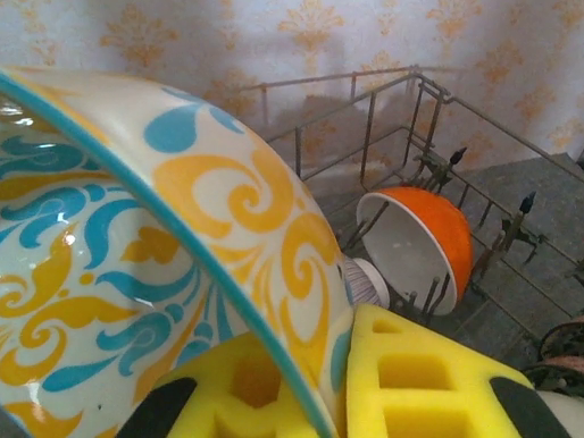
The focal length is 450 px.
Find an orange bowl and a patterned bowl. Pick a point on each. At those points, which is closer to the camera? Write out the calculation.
Orange bowl: pixel (422, 246), depth ≈ 38.5 cm
Patterned bowl: pixel (110, 235), depth ≈ 13.0 cm
Comparison: 13.0 < 38.5
Closer to the camera: patterned bowl
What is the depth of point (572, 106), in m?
0.571
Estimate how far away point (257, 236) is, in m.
0.060
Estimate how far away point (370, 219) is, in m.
0.405
